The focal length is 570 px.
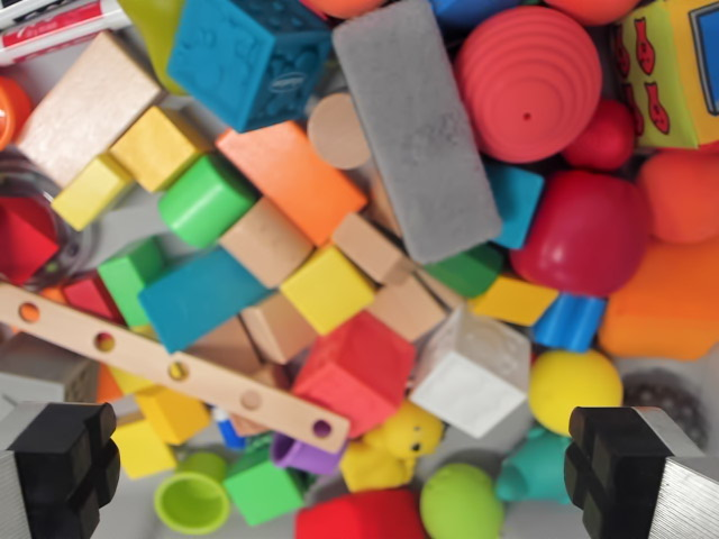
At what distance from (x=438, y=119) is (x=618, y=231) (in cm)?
11.9

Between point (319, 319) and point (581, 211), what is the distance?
169mm

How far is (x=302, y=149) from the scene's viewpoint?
1.143ft

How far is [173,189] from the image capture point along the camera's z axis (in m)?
0.350

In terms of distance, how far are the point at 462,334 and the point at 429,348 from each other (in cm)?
4.0

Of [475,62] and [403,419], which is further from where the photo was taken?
[403,419]

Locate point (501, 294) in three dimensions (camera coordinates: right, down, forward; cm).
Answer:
(8.5, 1.5, 35.9)

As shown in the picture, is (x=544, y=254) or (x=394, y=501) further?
(x=394, y=501)

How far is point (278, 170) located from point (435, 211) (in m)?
0.109

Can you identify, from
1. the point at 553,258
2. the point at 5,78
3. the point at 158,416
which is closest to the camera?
the point at 553,258

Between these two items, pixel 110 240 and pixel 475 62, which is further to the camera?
pixel 110 240

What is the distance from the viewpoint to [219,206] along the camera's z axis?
0.346 meters

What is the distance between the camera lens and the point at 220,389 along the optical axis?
1.211 feet

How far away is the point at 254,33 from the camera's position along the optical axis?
26.9 centimetres

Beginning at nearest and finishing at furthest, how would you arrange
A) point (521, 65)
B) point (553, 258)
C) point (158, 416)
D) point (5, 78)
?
point (521, 65), point (553, 258), point (5, 78), point (158, 416)

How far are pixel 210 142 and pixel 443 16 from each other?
0.164 metres

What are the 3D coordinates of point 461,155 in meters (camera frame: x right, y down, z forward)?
(0.049, -0.061, 0.298)

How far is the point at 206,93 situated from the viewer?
297 mm

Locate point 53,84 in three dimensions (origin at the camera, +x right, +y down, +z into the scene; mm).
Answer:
(-195, -116, 355)

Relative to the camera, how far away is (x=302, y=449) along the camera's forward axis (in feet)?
1.252

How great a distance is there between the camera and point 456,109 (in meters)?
0.293

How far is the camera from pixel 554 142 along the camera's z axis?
11.96 inches

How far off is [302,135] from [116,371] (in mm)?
209
